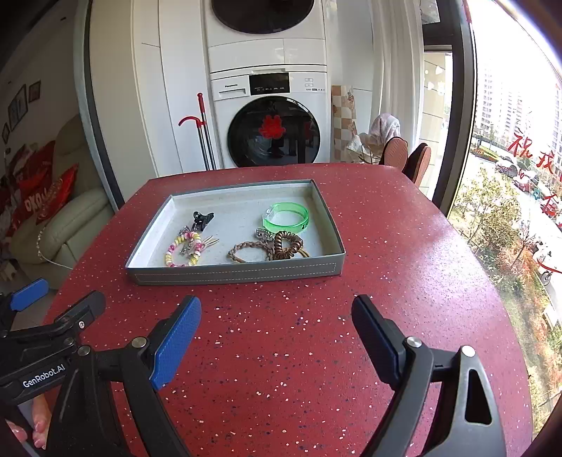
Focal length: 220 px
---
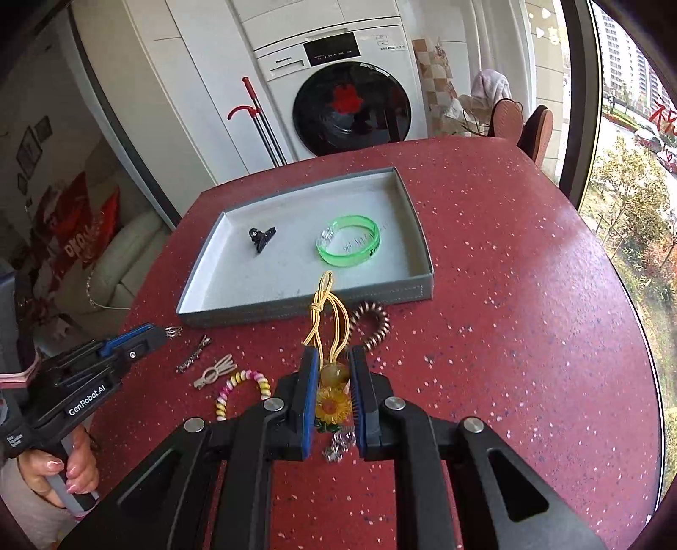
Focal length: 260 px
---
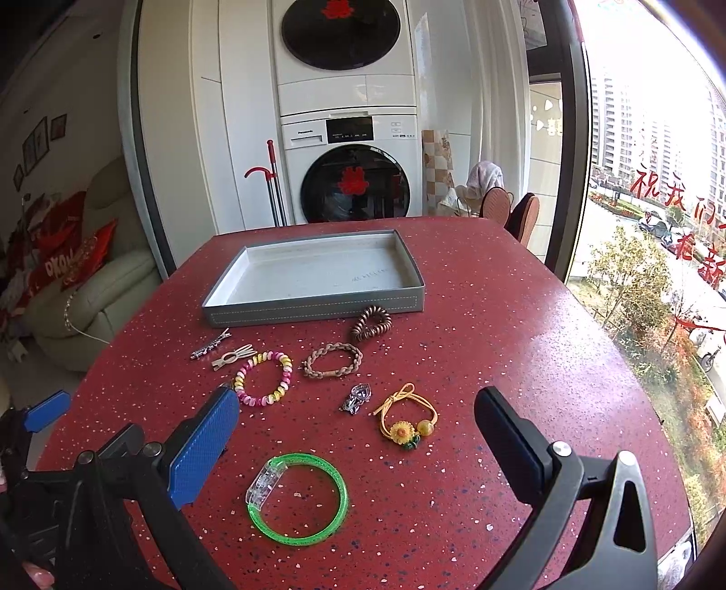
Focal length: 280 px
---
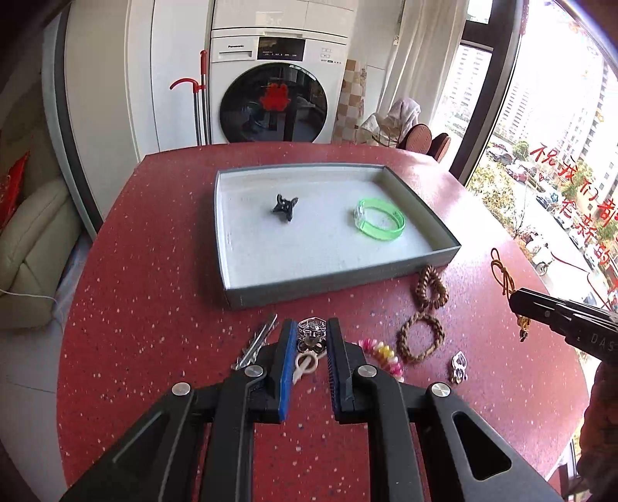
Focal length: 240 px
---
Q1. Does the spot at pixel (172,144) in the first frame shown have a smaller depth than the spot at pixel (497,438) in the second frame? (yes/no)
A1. No

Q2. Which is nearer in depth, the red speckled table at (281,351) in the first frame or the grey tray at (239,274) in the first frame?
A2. The red speckled table

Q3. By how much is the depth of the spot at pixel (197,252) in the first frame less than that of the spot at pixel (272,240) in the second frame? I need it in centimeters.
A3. 6.8 centimetres

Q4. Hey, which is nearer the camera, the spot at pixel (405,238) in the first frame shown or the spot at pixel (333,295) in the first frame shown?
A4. The spot at pixel (333,295) in the first frame shown

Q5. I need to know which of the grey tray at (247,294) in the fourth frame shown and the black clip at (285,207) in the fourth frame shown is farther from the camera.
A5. The black clip

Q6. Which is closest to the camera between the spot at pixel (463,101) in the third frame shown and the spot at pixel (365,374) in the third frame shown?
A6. The spot at pixel (365,374) in the third frame shown

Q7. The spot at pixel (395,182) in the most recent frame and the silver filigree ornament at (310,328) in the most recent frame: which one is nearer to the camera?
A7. The silver filigree ornament at (310,328) in the most recent frame

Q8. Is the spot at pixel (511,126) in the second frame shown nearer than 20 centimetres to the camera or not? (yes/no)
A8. No

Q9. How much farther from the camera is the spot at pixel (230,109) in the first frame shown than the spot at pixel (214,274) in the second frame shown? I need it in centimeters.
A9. 58.5 centimetres

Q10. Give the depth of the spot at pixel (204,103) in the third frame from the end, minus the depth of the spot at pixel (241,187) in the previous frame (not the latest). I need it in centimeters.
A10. -37.6 centimetres

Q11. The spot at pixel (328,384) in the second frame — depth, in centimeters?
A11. Approximately 10.7 centimetres

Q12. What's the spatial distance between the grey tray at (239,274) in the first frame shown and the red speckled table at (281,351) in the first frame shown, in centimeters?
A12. Approximately 10.2 centimetres

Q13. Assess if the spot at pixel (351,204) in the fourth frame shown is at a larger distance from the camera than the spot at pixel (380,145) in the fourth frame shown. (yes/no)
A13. No

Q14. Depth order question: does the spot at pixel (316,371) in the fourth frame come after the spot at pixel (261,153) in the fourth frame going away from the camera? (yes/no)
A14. No

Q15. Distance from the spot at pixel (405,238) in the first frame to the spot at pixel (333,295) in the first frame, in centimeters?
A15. Approximately 16.9 centimetres

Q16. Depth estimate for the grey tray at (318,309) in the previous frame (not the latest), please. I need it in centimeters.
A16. Approximately 33.7 centimetres

